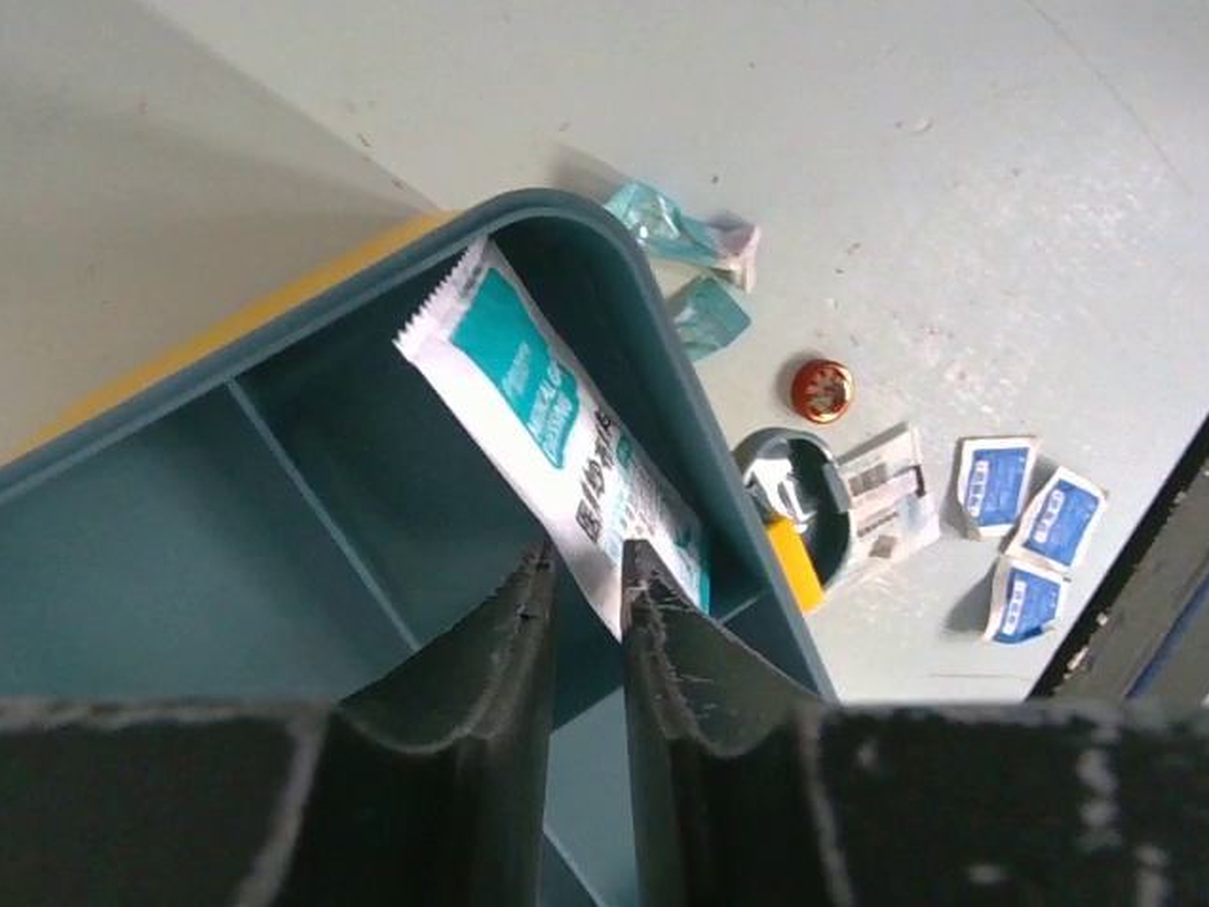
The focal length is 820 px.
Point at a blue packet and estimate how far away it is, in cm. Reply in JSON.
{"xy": [1029, 588], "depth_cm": 40.3}
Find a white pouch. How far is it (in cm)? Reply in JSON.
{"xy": [479, 345], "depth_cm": 13.5}
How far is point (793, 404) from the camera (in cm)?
33.2
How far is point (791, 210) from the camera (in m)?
0.311
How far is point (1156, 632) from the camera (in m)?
0.454
